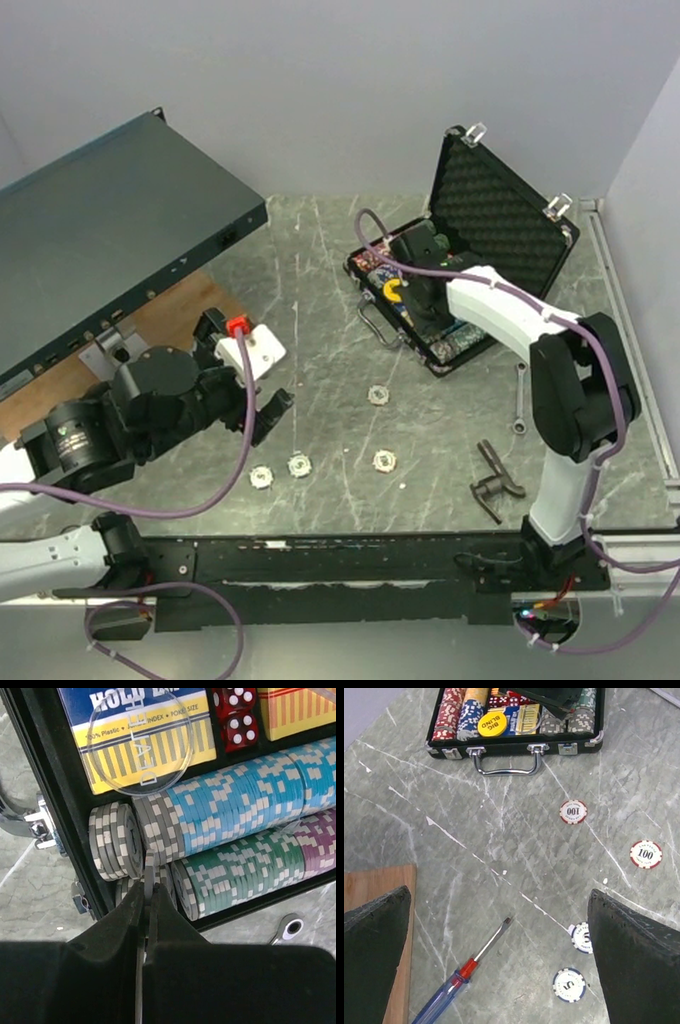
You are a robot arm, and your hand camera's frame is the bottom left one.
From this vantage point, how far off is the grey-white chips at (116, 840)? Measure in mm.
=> 150
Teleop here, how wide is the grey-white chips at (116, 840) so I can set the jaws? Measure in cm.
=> 2.5
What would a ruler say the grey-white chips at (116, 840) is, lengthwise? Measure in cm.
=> 3.7
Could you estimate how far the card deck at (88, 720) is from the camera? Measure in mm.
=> 137
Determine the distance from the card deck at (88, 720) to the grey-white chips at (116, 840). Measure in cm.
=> 5.5
